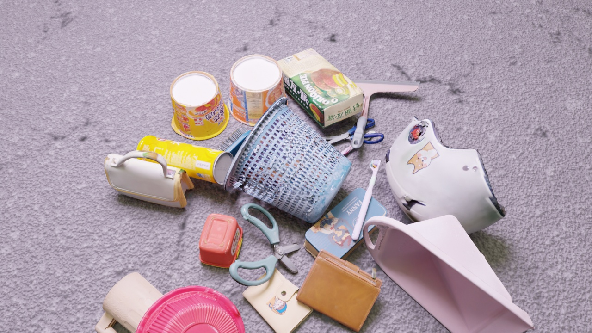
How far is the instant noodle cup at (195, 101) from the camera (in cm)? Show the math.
Edges: (199, 71), (199, 140)
Real size ~ 16.3 cm
Apparent size = 140 - 71 = 69 px
Focal length ~ 420 px
Distance = focal length * real size / apparent size = 420 * 16.3 / 69 = 99.2 cm
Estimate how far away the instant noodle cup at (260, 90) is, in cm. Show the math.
Edges: (253, 54), (253, 126)
Real size ~ 17.3 cm
Apparent size = 126 - 54 = 72 px
Distance = focal length * real size / apparent size = 420 * 17.3 / 72 = 100.9 cm
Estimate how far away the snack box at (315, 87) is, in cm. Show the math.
Edges: (289, 56), (349, 117)
Real size ~ 20.9 cm
Apparent size = sqrt((349 - 289)**2 + (117 - 56)**2) = 86 px
Distance = focal length * real size / apparent size = 420 * 20.9 / 86 = 102.1 cm
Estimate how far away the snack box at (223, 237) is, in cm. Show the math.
Edges: (220, 213), (220, 267)
Real size ~ 10.6 cm
Apparent size = 267 - 213 = 54 px
Distance = focal length * real size / apparent size = 420 * 10.6 / 54 = 82.4 cm
